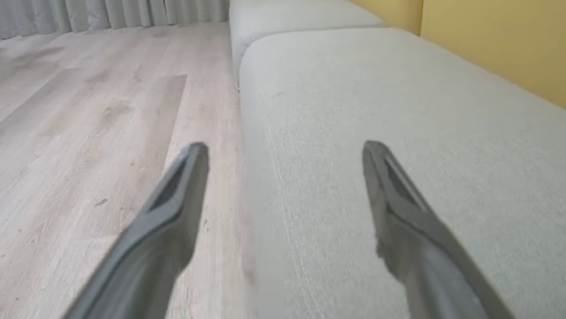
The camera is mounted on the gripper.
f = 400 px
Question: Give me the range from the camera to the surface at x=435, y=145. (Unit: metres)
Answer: The surface at x=435, y=145 sits about 0.57 metres away.

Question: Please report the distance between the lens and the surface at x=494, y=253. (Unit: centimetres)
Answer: I'd say 40 centimetres.

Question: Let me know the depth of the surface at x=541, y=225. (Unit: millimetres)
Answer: The depth is 422 millimetres.

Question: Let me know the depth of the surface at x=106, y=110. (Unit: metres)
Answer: Depth: 1.66 metres.

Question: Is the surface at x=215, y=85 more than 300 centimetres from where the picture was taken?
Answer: No

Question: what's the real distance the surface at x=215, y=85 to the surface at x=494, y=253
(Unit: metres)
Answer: The distance is about 1.62 metres.

